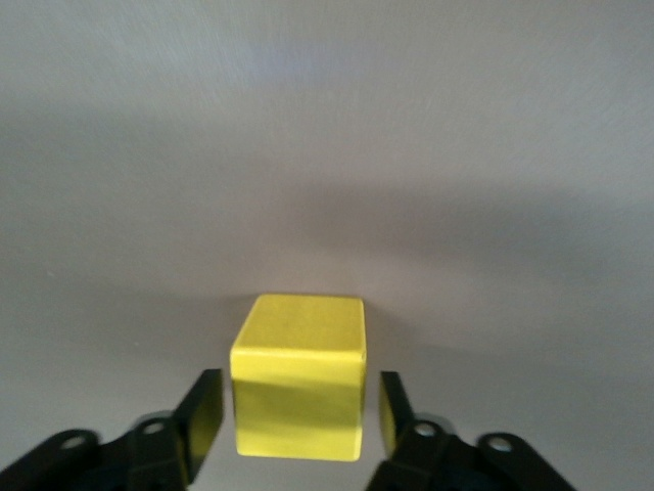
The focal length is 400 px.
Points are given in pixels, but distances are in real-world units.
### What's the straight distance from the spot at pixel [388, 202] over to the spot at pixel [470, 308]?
Looks like 64 mm.

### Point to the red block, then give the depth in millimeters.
I'd need a view that shows the red block, and this one doesn't.

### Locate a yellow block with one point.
[298, 376]

